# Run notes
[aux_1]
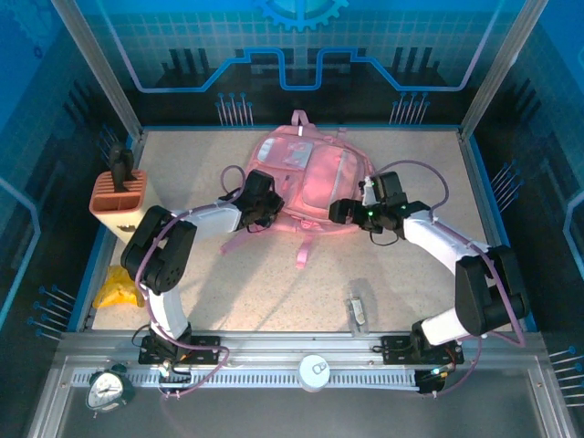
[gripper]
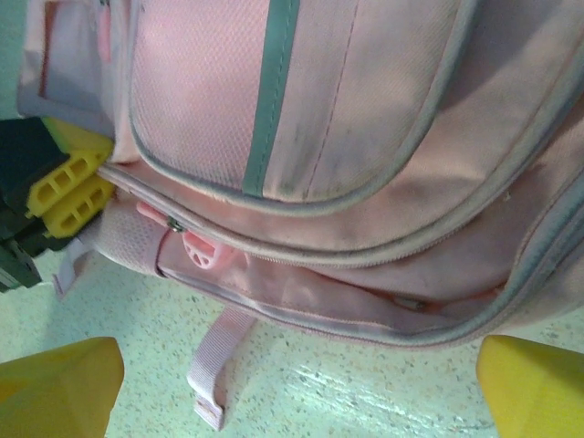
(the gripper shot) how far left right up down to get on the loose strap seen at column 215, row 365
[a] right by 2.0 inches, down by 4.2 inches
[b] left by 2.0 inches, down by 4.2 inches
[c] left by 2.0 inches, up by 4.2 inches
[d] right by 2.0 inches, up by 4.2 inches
[b] left by 2.0 inches, down by 4.2 inches
